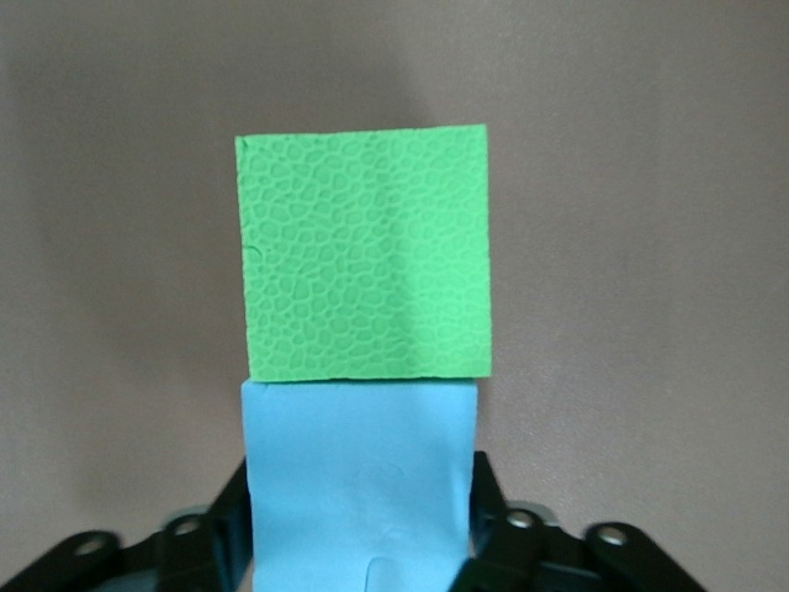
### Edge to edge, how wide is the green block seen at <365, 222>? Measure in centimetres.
5.8 cm

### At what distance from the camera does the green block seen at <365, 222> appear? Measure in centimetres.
11.1 cm

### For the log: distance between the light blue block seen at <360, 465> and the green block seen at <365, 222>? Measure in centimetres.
5.9 cm

